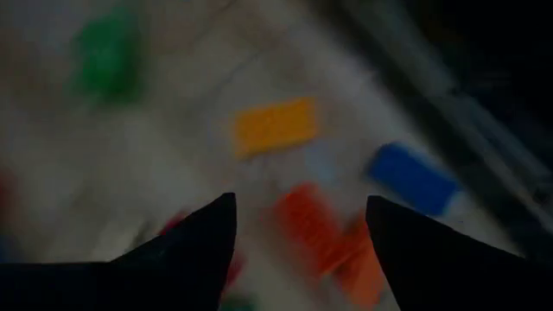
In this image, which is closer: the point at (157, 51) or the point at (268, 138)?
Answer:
The point at (268, 138).
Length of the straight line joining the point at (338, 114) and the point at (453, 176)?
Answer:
0.110 m.
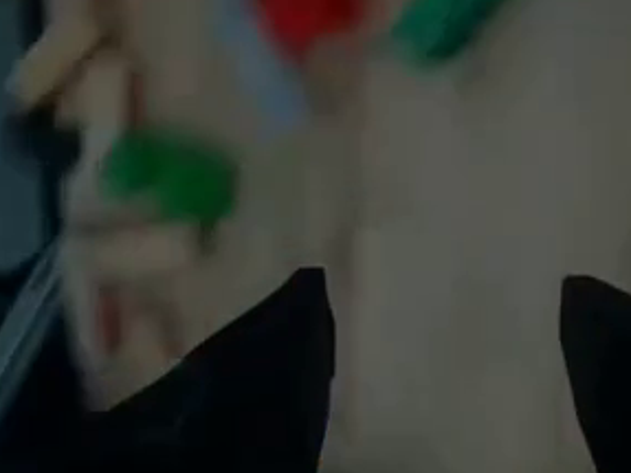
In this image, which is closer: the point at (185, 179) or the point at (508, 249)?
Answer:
The point at (508, 249).
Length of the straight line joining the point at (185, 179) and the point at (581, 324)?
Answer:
0.296 m.
